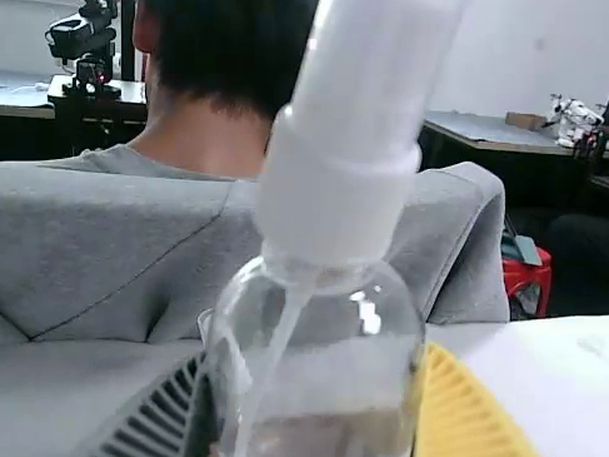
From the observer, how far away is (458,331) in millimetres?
577

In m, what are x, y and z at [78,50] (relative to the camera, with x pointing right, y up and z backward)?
(-0.345, 0.271, -0.864)

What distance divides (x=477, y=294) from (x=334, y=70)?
20.56 inches

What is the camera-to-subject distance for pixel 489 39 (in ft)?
7.64

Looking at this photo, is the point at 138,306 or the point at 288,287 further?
the point at 138,306

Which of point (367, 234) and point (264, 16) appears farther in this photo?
point (264, 16)

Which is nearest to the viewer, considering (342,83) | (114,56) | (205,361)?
(342,83)

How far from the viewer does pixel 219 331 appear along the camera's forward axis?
10.5 centimetres

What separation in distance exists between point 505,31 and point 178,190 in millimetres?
2322

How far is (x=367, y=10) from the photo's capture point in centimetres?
6.8

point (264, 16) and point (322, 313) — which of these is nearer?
point (322, 313)

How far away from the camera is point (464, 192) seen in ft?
1.47

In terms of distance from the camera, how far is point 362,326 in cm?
9.1

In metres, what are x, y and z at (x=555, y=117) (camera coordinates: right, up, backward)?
(0.901, 0.399, -2.049)

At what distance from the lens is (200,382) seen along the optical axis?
10.5cm

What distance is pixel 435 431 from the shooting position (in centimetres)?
9.5

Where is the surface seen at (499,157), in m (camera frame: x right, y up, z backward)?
(0.691, 0.252, -2.016)

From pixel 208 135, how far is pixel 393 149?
1.362 ft

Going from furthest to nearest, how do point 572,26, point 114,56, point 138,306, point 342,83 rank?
1. point 572,26
2. point 114,56
3. point 138,306
4. point 342,83

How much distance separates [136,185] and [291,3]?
220mm

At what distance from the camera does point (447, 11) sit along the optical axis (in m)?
0.07

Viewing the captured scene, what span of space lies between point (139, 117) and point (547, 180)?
161.6 cm
